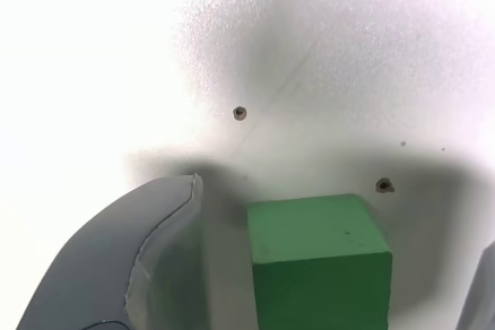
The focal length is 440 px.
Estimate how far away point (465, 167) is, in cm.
15.1
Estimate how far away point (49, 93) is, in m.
0.15
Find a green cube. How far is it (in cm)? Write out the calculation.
Location: (321, 254)
Edges: (255, 284), (390, 272)
Span in pixels = √((390 − 255)² + (284 − 272)²) = 136 px
Physical span ≈ 3.9 cm
Depth = focal length × physical span / span in pixels = 440 × 3.9 / 136 = 12.6 cm
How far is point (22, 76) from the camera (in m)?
0.15
